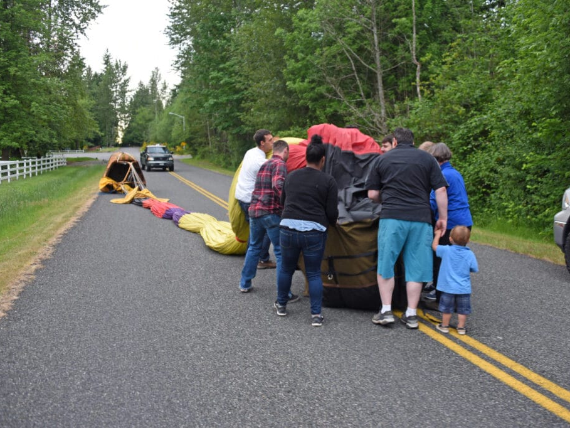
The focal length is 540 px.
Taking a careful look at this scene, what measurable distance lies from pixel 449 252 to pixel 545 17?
6.00 metres

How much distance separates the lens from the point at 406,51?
21192 mm

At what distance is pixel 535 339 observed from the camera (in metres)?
4.92

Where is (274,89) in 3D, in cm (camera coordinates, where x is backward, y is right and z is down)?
(-2727, -50, -633)

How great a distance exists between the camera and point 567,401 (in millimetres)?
3674

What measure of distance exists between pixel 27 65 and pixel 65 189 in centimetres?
1175

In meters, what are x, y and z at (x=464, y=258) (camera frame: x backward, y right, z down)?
(-5.20, 1.76, 0.43)

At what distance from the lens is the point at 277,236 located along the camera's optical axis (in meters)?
6.38

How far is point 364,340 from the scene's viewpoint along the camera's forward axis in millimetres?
5013

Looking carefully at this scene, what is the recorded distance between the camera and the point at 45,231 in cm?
1153

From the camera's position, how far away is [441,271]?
17.4 ft

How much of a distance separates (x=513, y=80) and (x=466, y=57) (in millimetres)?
5093

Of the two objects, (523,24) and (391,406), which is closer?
(391,406)

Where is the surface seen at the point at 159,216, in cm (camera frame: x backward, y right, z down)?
(-1368, -318, 6)

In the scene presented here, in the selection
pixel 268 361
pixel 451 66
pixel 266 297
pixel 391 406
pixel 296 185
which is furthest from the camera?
pixel 451 66

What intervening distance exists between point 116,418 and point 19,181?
2509 cm

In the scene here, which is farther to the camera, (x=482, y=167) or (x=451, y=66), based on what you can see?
(x=451, y=66)

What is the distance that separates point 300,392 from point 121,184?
1615 centimetres

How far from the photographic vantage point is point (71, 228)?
11863mm

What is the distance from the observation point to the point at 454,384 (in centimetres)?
402

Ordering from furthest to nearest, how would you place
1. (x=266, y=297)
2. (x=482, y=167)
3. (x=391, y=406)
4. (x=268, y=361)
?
1. (x=482, y=167)
2. (x=266, y=297)
3. (x=268, y=361)
4. (x=391, y=406)

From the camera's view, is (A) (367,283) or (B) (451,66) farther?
(B) (451,66)

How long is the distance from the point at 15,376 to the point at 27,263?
4.59 meters
